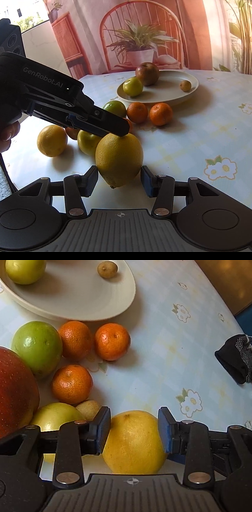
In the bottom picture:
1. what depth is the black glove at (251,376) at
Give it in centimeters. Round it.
Roughly 39cm.
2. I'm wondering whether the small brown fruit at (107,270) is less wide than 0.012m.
No.
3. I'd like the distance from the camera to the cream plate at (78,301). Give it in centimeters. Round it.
Roughly 26cm.
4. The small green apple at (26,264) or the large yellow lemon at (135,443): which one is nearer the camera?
The large yellow lemon.
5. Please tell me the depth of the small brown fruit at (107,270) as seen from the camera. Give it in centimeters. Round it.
Roughly 29cm.
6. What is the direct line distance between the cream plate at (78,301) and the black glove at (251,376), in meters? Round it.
Roughly 0.34m.
